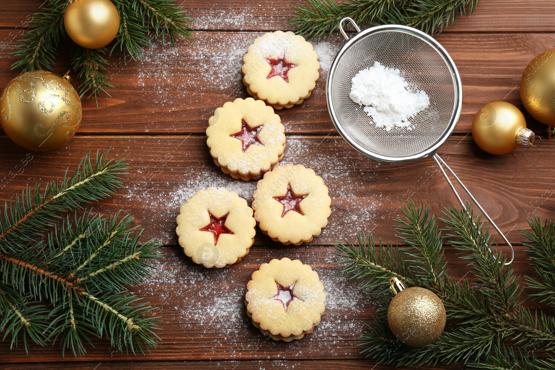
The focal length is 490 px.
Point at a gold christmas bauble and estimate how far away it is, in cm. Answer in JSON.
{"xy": [501, 128], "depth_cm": 39.2}
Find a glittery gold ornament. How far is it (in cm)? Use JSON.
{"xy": [415, 314], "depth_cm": 33.7}
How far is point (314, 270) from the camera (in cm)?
39.9
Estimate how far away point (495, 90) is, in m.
0.427
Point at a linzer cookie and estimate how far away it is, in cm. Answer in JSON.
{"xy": [284, 299], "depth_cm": 38.5}
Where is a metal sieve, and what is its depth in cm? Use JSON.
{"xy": [417, 75], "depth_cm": 41.8}
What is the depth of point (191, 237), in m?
0.382
